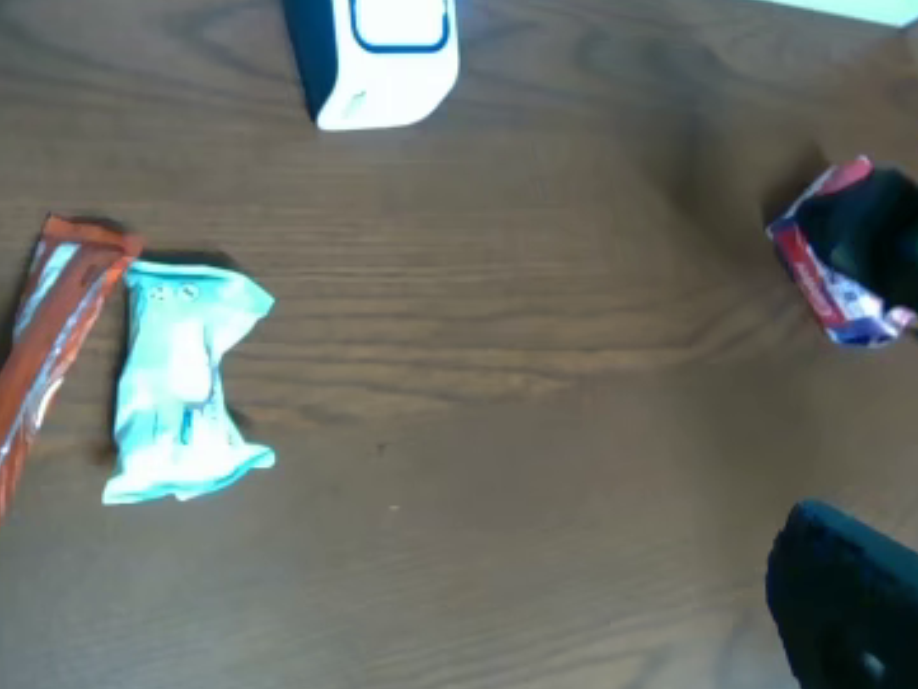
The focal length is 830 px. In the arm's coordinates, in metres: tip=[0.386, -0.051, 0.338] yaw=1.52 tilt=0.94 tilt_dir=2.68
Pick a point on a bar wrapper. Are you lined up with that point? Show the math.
Bar wrapper: pixel (87, 252)
Spot straight below the gripper: (3, 566)
Error right in the picture ≈ 0.013 m
Error up in the picture ≈ 0.148 m
Picture right, in the arm's axes = (cos(yaw), sin(yaw)) = (cos(1.52), sin(1.52)) = (0.051, 0.999)
Picture up, in the arm's axes = (-sin(yaw), cos(yaw)) = (-0.999, 0.051)
Move = error right × picture right + error up × picture up = 0.013 × (0.051, 0.999) + 0.148 × (-0.999, 0.051) = (-0.147, 0.021) m
New position = tip + move = (0.386, -0.051) + (-0.147, 0.021) = (0.239, -0.030) m
Distance to move = √((-0.147)² + 0.021²) = 0.148 m
Lined up (within 0.02 m)? 0.148 ≥ 0.02, so no
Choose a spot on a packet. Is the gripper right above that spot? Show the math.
Packet: pixel (199, 303)
Spot straight below the gripper: (3, 566)
Error right in the picture ≈ 0.068 m
Error up in the picture ≈ 0.127 m
Picture right, in the arm's axes = (cos(yaw), sin(yaw)) = (cos(1.52), sin(1.52)) = (0.051, 0.999)
Picture up, in the arm's axes = (-sin(yaw), cos(yaw)) = (-0.999, 0.051)
Move = error right × picture right + error up × picture up = 0.068 × (0.051, 0.999) + 0.127 × (-0.999, 0.051) = (-0.123, 0.074) m
New position = tip + move = (0.386, -0.051) + (-0.123, 0.074) = (0.263, 0.023) m
Distance to move = √((-0.123)² + 0.074²) = 0.144 m
Lined up (within 0.02 m)? 0.144 ≥ 0.02, so no
